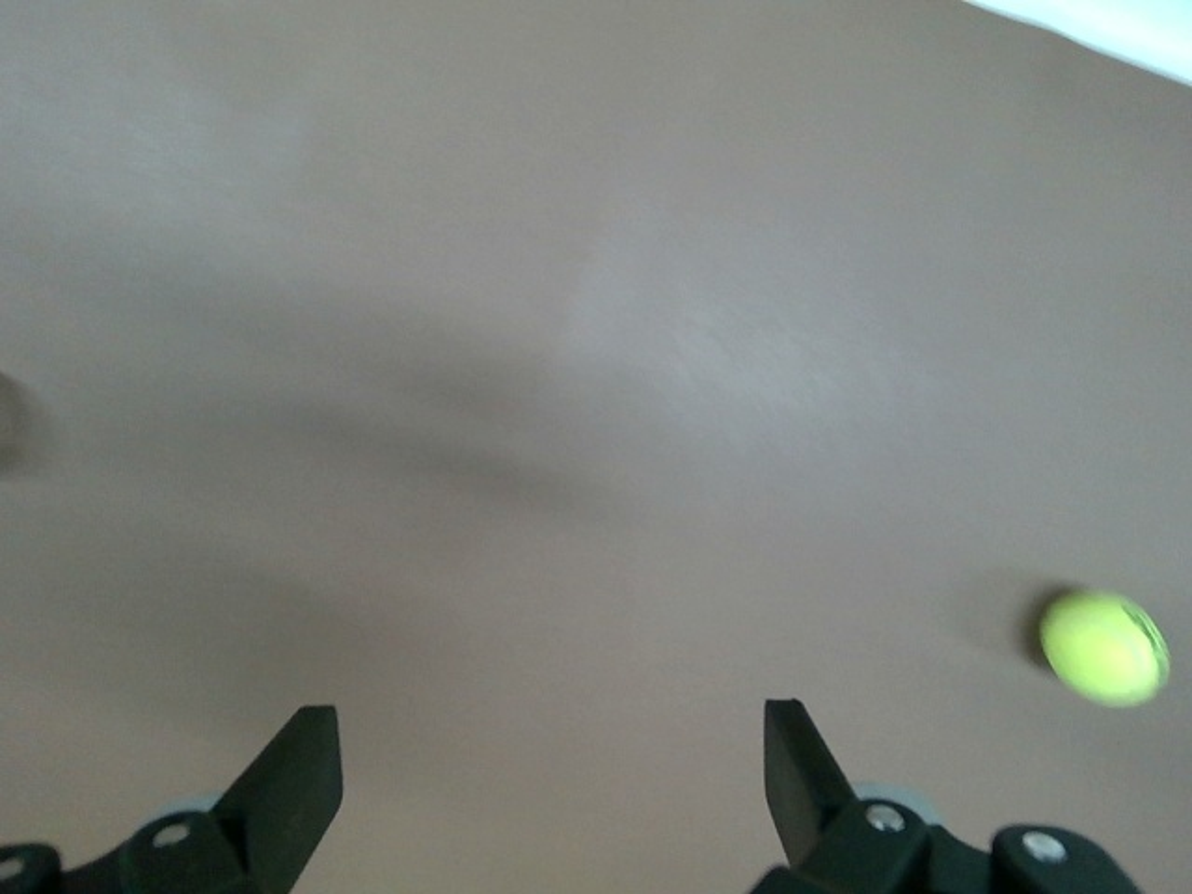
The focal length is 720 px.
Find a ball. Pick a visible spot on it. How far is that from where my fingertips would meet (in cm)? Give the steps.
Where the fingertips would meet: at (553, 712), depth ≈ 16.4 cm
Ball: at (1105, 645), depth ≈ 45.1 cm
Ahead = object depth − fingertip depth = 45.1 − 16.4 = 28.7 cm
Right of the fingertips ≈ 33.0 cm
Down from the fingertips ≈ 6.4 cm
Distance = √(ahead² + right² + down²) = √(28.7² + 33.0² + 6.4²) = 44.2 cm
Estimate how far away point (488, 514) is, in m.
0.500
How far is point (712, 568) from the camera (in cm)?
50.3
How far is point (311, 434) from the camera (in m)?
0.495
